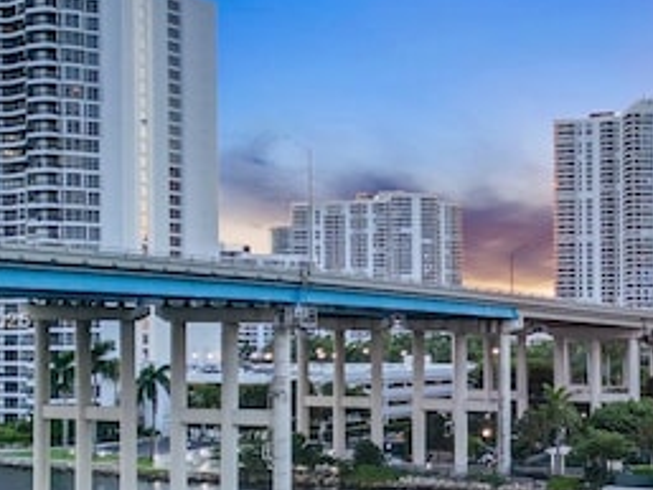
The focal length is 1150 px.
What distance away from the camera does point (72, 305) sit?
6296cm

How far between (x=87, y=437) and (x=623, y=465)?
32.8 metres

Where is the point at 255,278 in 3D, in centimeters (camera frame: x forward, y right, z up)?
(6129, -357, -176)

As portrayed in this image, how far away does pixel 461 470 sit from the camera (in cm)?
7746

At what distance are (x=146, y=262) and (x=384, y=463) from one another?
1156 inches

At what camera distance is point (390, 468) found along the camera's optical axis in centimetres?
7821

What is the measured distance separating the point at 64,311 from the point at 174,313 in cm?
546

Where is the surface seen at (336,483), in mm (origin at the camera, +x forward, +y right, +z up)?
(77492, 684, -16040)

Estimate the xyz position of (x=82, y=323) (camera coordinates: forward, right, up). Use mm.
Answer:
(63564, -12619, -4243)

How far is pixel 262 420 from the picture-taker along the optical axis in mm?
59373

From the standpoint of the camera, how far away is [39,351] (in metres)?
65.8

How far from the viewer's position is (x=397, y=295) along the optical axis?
75527 millimetres

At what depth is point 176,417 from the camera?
6206 centimetres

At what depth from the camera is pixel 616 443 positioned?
6880cm

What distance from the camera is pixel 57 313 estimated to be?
6362 centimetres
